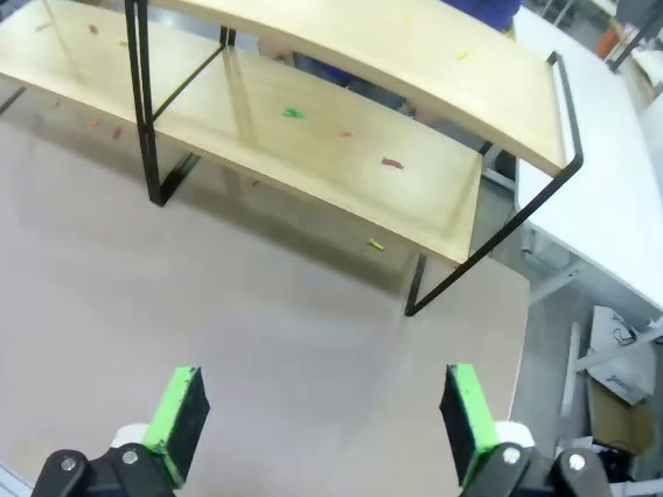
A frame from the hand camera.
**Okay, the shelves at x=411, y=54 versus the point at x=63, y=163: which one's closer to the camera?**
the shelves at x=411, y=54

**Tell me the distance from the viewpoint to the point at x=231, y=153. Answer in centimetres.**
about 45.7 cm

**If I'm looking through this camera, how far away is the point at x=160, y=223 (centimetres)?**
about 56.9 cm

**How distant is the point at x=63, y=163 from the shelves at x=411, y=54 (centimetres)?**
about 55.0 cm

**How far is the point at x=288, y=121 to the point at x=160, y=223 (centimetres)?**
about 23.6 cm

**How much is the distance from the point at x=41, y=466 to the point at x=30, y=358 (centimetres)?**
about 14.0 cm

